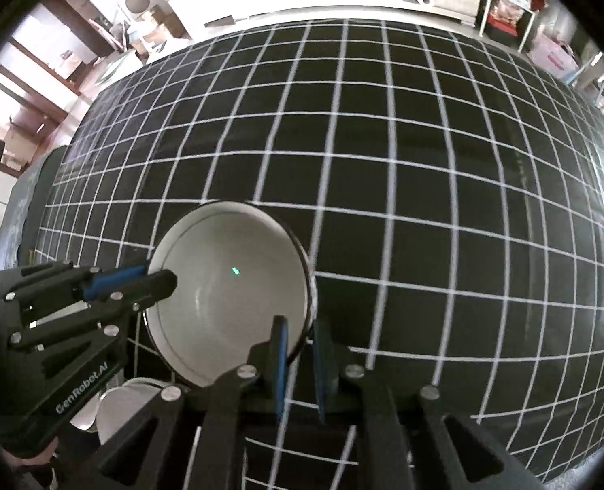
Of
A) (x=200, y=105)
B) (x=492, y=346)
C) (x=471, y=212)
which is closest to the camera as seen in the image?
(x=492, y=346)

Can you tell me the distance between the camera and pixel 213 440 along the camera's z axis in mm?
44

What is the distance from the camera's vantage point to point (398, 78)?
0.661 ft

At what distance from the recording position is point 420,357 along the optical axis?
144 mm

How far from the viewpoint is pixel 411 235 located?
0.544ft

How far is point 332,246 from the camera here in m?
0.17

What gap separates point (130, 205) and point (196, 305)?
0.17m

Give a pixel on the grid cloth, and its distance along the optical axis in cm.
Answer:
(420, 187), 17.2 cm

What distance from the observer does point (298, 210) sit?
0.19 meters

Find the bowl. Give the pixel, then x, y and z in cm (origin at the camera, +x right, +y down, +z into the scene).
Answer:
(229, 289), at (-4.7, 2.9, 15.5)

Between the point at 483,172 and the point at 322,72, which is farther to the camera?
the point at 322,72

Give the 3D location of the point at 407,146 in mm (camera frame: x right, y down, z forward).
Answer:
(87, -83, 182)

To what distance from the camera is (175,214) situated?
0.21 meters

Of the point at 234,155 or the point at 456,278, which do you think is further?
the point at 234,155

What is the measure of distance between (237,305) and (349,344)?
7.9 centimetres

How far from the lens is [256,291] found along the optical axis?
15.0 centimetres

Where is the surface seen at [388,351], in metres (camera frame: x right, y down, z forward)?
(0.060, 0.072, 0.150)

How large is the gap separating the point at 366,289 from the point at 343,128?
13.6cm

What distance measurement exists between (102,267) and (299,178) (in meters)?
0.24
